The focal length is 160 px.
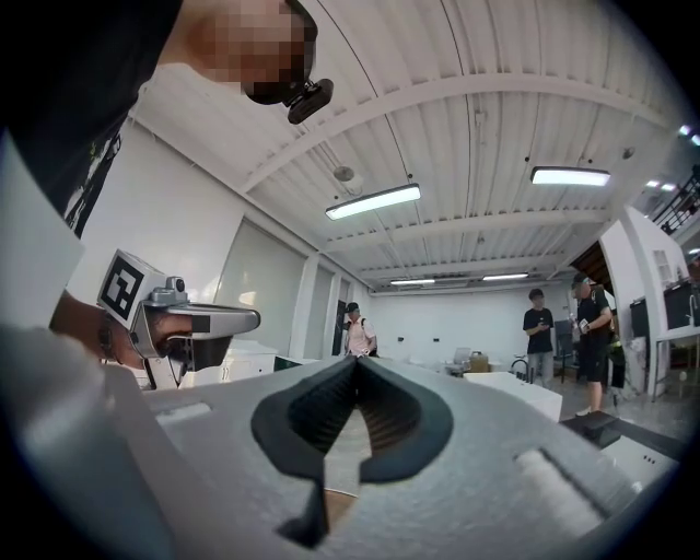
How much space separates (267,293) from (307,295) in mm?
901

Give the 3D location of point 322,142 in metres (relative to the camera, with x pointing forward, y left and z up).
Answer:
(1.501, 0.346, 1.449)

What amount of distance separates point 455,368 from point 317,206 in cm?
474.7

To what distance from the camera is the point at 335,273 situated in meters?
4.448

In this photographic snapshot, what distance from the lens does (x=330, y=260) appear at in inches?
167.23

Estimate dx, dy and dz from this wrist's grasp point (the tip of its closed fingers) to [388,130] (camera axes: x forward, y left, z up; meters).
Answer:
(1.201, -0.353, 1.488)

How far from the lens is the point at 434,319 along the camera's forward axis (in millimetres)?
4694

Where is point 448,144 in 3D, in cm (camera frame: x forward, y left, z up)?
(131.2, -99.1, 136.2)

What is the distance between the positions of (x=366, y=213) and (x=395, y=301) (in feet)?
11.868

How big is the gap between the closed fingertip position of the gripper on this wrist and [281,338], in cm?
329.1

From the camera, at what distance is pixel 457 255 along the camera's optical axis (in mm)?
3511

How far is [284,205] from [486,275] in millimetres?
4802

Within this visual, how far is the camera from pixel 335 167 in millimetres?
1812

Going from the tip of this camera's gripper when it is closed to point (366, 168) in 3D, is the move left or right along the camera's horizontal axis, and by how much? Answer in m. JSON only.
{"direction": "right", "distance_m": 0.166}

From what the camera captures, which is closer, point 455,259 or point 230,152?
point 230,152

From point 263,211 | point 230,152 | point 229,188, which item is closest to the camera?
point 230,152

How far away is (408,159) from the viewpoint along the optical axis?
1.581 meters

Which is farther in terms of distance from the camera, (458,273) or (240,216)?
(458,273)

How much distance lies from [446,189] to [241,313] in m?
2.503

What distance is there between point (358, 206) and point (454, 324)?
445.9 centimetres

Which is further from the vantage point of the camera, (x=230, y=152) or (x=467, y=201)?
(x=467, y=201)

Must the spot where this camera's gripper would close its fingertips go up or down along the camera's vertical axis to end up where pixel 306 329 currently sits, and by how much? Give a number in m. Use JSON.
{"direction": "down", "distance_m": 1.071}

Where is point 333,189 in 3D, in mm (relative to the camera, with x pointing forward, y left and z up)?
(2162, 292, 1208)

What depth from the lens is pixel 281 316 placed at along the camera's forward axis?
292.1 centimetres

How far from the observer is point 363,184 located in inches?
79.68

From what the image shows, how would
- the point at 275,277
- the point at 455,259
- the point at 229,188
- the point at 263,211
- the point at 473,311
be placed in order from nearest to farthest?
the point at 229,188
the point at 263,211
the point at 275,277
the point at 455,259
the point at 473,311

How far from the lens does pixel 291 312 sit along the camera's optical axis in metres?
3.141
